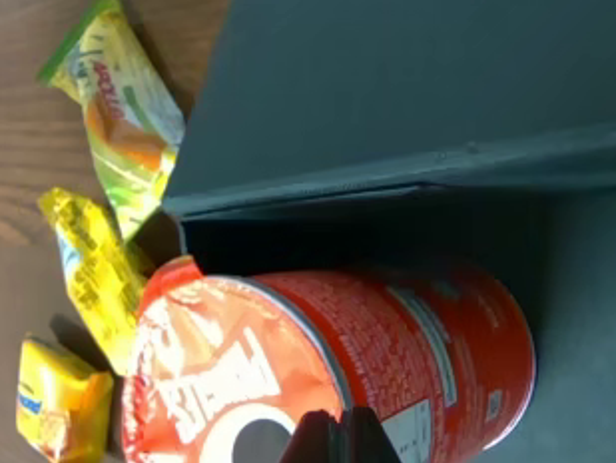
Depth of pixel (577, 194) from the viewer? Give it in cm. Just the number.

18.7

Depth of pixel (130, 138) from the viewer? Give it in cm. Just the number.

27.6

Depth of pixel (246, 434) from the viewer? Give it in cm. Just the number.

13.9

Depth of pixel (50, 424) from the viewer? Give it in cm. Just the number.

32.9

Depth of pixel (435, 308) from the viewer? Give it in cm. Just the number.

16.6

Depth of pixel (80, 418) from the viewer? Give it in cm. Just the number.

32.6

